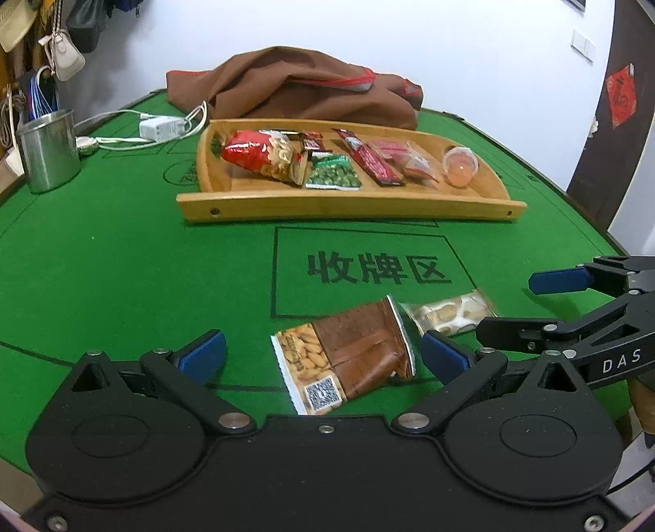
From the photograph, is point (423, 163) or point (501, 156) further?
point (501, 156)

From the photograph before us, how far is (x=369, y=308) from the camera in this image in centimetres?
17.0

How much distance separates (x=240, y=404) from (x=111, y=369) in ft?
0.249

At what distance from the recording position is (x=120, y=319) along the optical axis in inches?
6.15

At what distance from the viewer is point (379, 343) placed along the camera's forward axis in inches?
5.96

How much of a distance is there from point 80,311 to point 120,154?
11.81 inches

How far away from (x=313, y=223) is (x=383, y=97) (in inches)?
12.42

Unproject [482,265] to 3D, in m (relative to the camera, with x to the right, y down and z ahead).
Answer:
(0.141, 0.006, 0.250)

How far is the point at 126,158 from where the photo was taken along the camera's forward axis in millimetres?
337

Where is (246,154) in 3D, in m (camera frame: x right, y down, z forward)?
(-0.075, -0.098, 0.270)

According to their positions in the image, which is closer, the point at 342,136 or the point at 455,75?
the point at 342,136

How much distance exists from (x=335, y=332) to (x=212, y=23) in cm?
94.4

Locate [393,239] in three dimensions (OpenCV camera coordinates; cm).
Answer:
(5.8, -1.6, 25.9)

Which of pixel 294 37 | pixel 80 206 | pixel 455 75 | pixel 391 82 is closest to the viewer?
pixel 80 206

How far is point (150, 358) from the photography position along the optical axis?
0.085 meters

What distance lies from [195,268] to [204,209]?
5.4cm

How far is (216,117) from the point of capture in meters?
0.410

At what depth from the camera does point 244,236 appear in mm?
236

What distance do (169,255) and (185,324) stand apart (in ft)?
0.225

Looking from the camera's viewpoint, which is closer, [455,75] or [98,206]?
[98,206]

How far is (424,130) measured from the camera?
623mm

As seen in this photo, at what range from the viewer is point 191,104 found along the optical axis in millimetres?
512

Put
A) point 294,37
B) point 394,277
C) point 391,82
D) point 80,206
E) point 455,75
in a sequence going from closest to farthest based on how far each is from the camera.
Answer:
point 394,277 < point 80,206 < point 391,82 < point 294,37 < point 455,75
